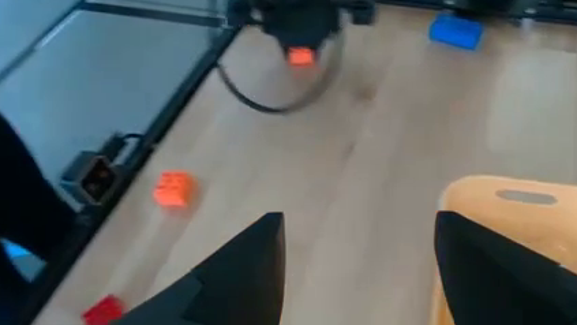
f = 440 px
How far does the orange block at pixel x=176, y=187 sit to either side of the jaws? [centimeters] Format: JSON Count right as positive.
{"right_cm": -17.5}
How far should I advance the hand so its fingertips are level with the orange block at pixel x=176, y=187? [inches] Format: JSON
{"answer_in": 13.8}
